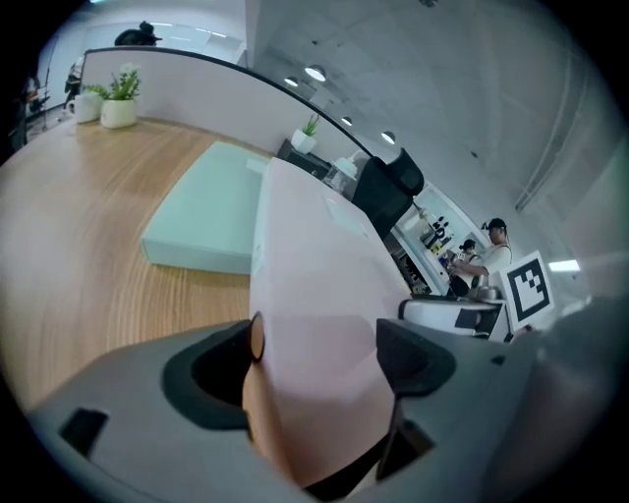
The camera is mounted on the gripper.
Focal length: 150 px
What distance separates point (268, 160) from the camera?
32.1 cm
please estimate depth for point (309, 278)
9.7 cm
distance from camera to point (403, 206)?
91.3 cm
Depth estimate for point (389, 125), please.
389.1 cm
point (350, 306) vs point (431, 176), which is further away
point (431, 176)
distance from camera to point (357, 179)?
73.6 cm
